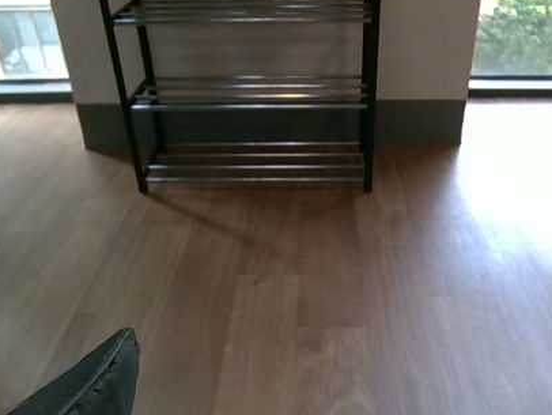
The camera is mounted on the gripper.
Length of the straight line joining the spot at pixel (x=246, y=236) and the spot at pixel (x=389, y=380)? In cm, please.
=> 45.4
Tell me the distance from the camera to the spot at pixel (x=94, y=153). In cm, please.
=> 149.1
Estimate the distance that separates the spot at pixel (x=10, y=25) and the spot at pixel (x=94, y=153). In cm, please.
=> 52.4
